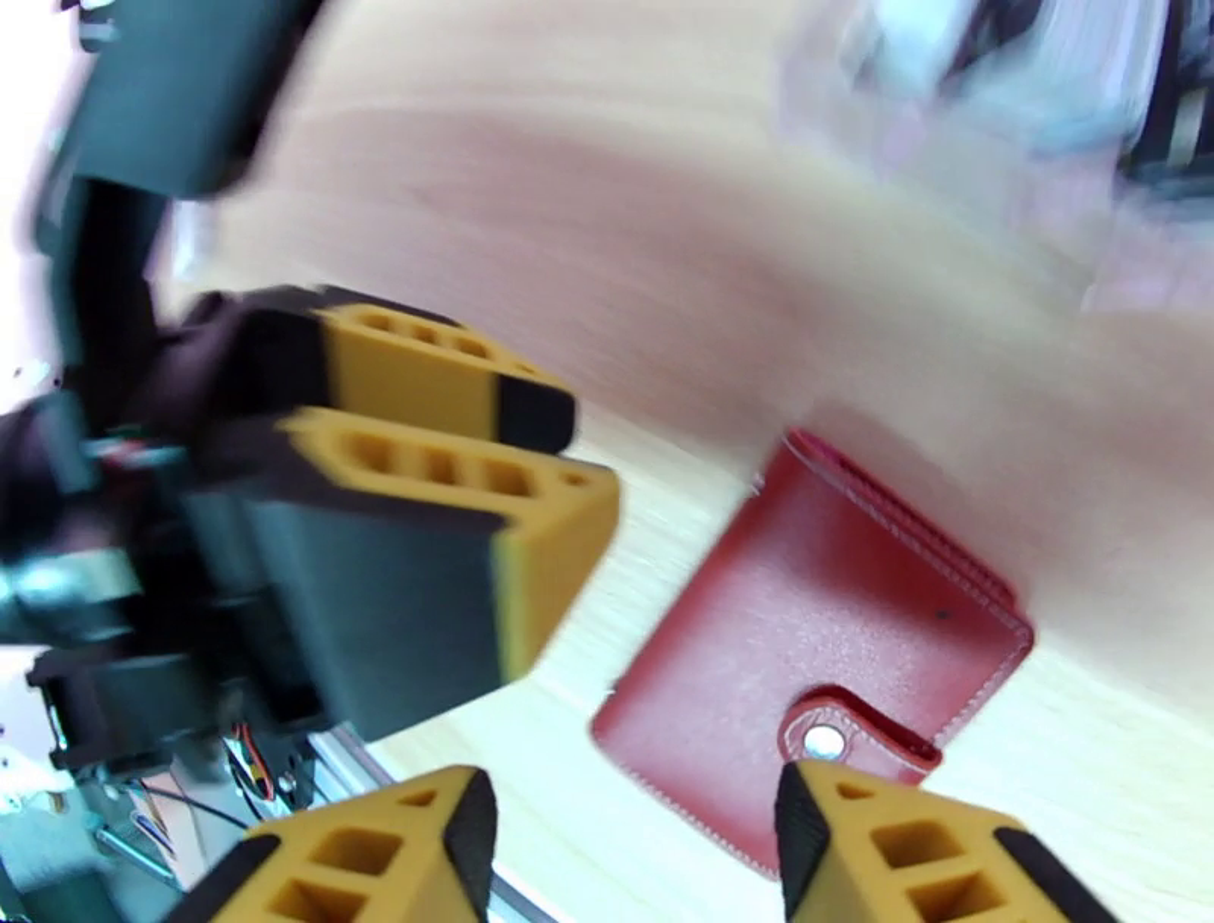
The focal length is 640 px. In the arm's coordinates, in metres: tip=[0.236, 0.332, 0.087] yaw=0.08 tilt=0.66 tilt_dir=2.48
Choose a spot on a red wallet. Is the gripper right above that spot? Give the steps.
Red wallet: pixel (836, 632)
Spot straight below the gripper: (777, 665)
Error right in the picture ≈ 0.014 m
Error up in the picture ≈ 0.010 m
Picture right, in the arm's axes = (cos(yaw), sin(yaw)) = (cos(0.08), sin(0.08)) = (0.997, 0.080)
Picture up, in the arm's axes = (-sin(yaw), cos(yaw)) = (-0.080, 0.997)
Move = error right × picture right + error up × picture up = 0.014 × (0.997, 0.080) + 0.010 × (-0.080, 0.997) = (0.013, 0.011) m
Target = tip + move = (0.236, 0.332) + (0.013, 0.011) = (0.249, 0.343) m
Length of the move = √(0.013² + 0.011²) = 0.017 m
Lined up (within 0.02 m)? 0.017 < 0.02, so yes
